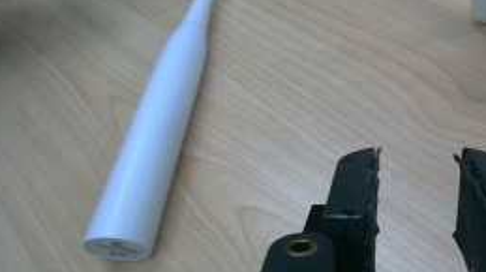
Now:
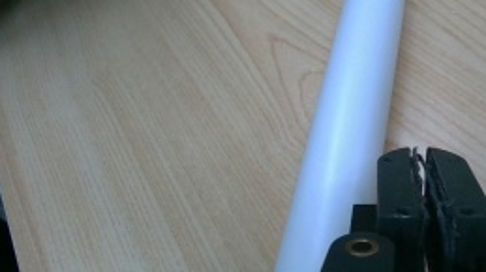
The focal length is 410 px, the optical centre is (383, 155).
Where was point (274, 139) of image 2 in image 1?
[106, 166]
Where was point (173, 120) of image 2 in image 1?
[27, 164]
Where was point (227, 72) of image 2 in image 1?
[74, 125]
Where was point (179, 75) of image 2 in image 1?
[34, 132]
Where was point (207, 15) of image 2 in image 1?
[61, 86]
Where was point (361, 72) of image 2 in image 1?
[159, 110]
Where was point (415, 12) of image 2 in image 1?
[216, 69]
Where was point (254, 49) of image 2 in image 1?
[96, 106]
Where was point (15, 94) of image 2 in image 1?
out of view
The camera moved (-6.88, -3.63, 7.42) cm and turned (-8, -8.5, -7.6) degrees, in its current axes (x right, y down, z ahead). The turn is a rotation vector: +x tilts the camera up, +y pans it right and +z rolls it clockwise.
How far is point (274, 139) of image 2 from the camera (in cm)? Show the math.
Same point in image 1: (106, 166)
Lens distortion: small
Corrected for the turn = (106, 166) rotated by (8, 8.5, 7.6) degrees = (189, 80)
Shift in x = 189 - 274 = -85 px
Pixels from centre = 189 - 383 = -194 px
Depth = (focal length * move right - pixels from centre * move ahead) / shift = (410 * (-6.88) - (-194) * 7.42) / (-85) = (-2820.8 - (-1439.48)) / (-85) = -1381.32 / (-85) = 16.3 cm
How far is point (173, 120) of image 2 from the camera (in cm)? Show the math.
Same point in image 1: (27, 164)
Lens distortion: small
Corrected for the turn = (27, 164) rotated by (8, 8.5, 7.6) degrees = (123, 69)
Shift in y = 69 - 120 = -51 px
Pixels from centre = 69 - 155 = -86 px
Depth = (focal length * move down - pixels from centre * move ahead) / shift = (410 * (-3.63) - (-86) * 7.42) / (-51) = (-1488.3 - (-638.12)) / (-51) = -850.18 / (-51) = 16.7 cm
